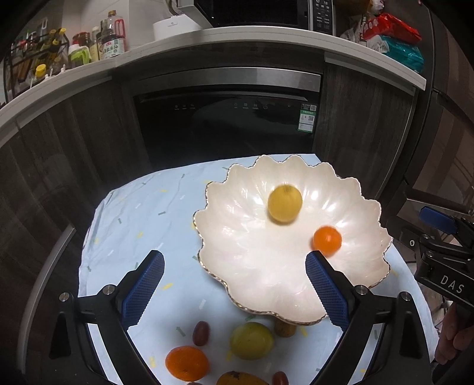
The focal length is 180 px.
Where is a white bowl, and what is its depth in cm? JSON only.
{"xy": [257, 257], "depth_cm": 24.8}
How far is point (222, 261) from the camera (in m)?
0.217
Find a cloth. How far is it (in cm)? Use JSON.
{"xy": [145, 215], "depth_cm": 31.1}
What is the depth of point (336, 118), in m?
0.410
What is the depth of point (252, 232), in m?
0.281
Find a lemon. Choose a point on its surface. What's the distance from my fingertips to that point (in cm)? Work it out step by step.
Where the fingertips would meet: pixel (234, 248), depth ≈ 13.1 cm
Lemon: pixel (285, 201), depth ≈ 26.0 cm
Forward = object depth - fingertip depth = 26.0 - 13.1 = 12.9 cm
Right of the fingertips ≈ 7.5 cm
Down from the fingertips ≈ -3.5 cm
Total distance = sqrt(forward^2 + right^2 + down^2) = sqrt(12.9^2 + 7.5^2 + (-3.5)^2) = 15.3 cm
